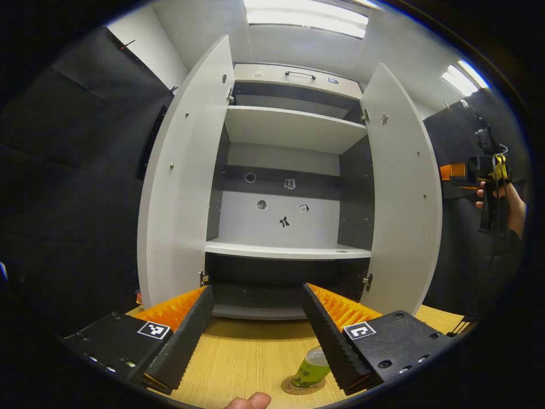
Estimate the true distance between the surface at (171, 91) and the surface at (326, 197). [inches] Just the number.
62.6

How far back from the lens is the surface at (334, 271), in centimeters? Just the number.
67.2

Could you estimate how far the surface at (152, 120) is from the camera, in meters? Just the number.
0.967

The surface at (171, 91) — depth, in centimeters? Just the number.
111.9

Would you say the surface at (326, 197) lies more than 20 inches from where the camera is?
yep

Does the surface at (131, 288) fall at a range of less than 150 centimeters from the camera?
yep

